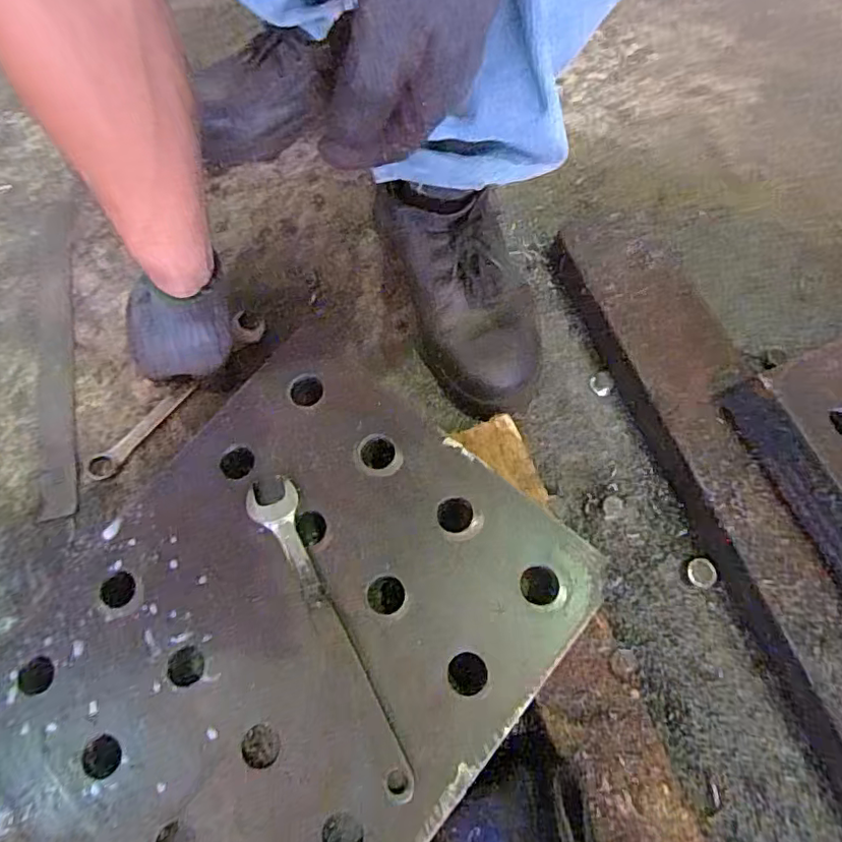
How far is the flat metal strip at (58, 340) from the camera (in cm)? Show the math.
Edges: (54, 205), (58, 518)
Actual size across the line of sight ≈ 29.3 cm
Size in pixels = √((58 - 54)² + (518 - 205)²) = 313 px
Focal length ≈ 580 px
Distance from the camera = focal length × actual size / size in pixels = 580 × 29.3 / 313 = 54.3 cm
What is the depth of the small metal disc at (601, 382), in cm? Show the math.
Edges: (601, 370), (601, 397)
Actual size across the line of sight ≈ 2.5 cm
Size in pixels = 397 - 370 = 27 px
Distance from the camera = focal length × actual size / size in pixels = 580 × 2.5 / 27 = 53.7 cm
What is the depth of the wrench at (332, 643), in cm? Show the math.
Edges: (275, 498), (399, 801)
Actual size across the line of sight ≈ 22.1 cm
Size in pixels = √((399 - 275)² + (801 - 498)²) = 327 px
Distance from the camera = focal length × actual size / size in pixels = 580 × 22.1 / 327 = 39.2 cm
